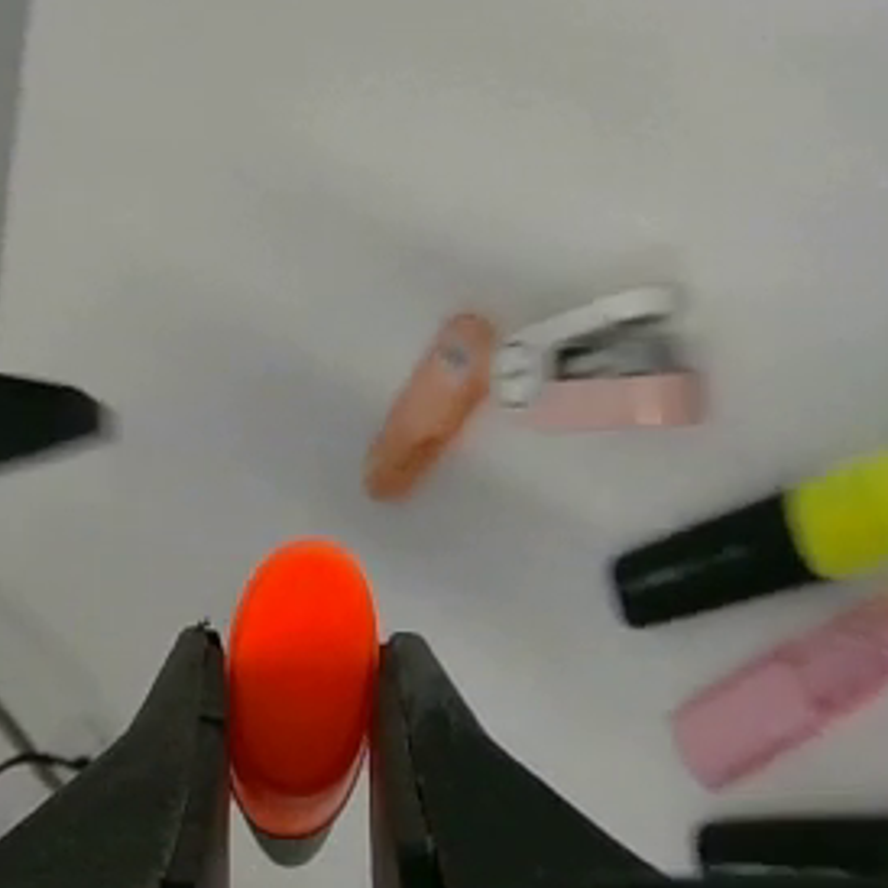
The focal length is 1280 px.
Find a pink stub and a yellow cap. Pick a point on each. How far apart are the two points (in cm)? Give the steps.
Pink stub: at (815, 678), depth ≈ 34.2 cm
Yellow cap: at (873, 513), depth ≈ 32.1 cm
Difference across the image ≈ 4.6 cm
Depth difference = 34.2 - 32.1 = 2.1 cm
Distance = sqrt(difference across the image^2 + depth difference^2) = sqrt(4.6^2 + 2.1^2) = 5.1 cm
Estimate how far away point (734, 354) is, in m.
0.368
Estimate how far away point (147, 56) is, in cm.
61.3
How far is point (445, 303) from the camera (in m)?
0.461
